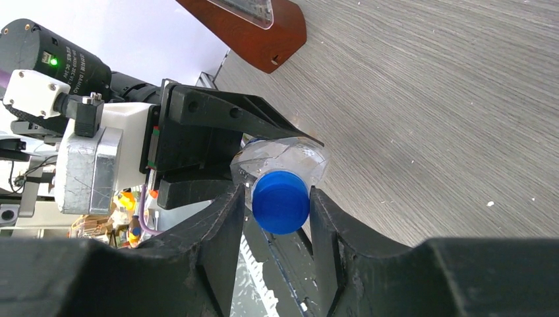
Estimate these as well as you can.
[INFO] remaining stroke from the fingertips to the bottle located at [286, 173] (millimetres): 8
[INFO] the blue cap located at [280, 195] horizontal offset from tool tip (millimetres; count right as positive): +3
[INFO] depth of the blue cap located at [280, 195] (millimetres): 143
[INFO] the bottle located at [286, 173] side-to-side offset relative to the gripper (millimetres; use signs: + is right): +6
